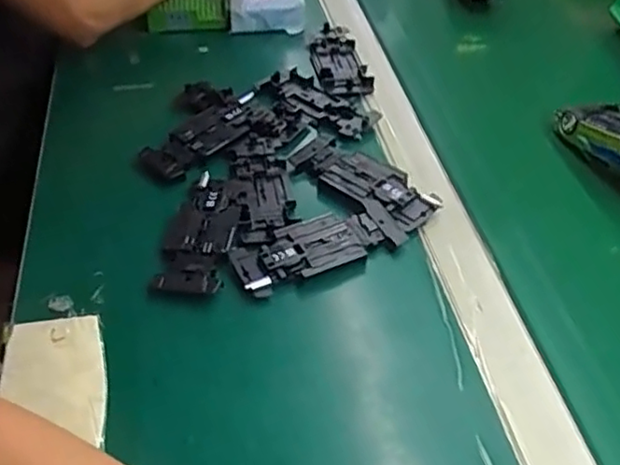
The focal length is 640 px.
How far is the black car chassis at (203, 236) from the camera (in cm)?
47.3
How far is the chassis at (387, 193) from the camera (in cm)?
49.8
